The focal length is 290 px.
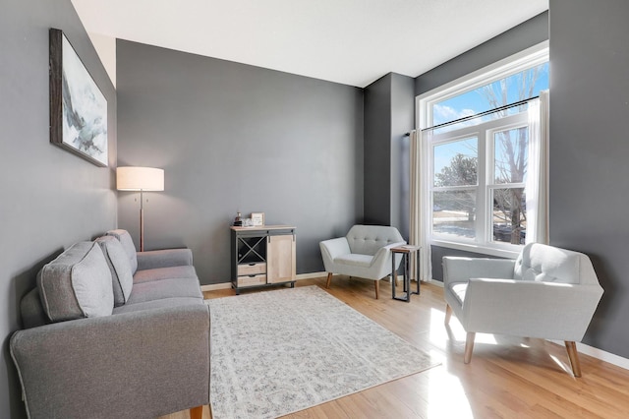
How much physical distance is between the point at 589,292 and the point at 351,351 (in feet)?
5.40

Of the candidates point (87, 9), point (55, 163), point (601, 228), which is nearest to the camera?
point (55, 163)

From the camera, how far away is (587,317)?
74.3 inches

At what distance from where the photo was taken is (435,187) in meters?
4.11

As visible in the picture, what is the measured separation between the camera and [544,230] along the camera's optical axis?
2.64 m

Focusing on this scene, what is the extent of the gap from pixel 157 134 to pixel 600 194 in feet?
14.3

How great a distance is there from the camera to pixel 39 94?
154 centimetres

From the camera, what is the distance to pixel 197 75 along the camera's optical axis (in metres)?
3.71

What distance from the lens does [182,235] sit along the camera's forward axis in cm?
365

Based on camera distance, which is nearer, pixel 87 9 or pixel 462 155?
pixel 87 9

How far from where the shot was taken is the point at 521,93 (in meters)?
3.08

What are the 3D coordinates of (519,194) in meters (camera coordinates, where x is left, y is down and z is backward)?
(-2.23, -0.17, -3.11)

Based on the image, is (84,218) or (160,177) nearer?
(84,218)

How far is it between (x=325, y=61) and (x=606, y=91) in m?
2.89

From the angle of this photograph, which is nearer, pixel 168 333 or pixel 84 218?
pixel 168 333

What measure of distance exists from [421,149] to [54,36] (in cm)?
386

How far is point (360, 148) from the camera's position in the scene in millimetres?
4816

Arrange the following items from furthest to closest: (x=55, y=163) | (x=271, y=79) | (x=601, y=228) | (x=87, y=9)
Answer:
(x=271, y=79) → (x=87, y=9) → (x=601, y=228) → (x=55, y=163)

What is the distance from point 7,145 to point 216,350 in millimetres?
1789

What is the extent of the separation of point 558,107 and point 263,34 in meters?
2.95

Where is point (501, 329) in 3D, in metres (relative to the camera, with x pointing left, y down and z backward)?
(-1.32, 0.85, -2.02)

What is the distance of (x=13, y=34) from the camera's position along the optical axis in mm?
1292

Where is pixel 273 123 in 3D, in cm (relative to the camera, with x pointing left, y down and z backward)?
(59, -125, -416)
